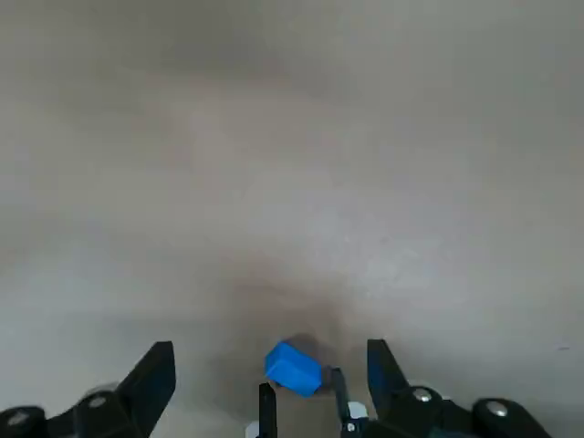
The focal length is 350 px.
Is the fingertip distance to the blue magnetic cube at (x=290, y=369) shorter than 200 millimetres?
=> Yes.
